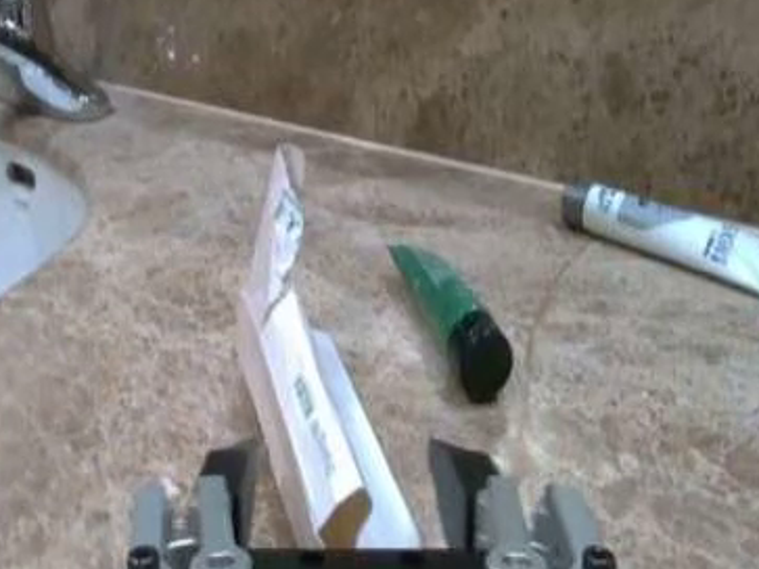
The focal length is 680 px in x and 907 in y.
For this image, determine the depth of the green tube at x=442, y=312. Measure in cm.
30.3
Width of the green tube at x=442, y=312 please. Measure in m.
0.021
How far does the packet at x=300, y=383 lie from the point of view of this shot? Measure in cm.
22.7
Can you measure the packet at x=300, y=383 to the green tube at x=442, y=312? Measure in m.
0.098
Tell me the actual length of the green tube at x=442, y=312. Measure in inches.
3.0
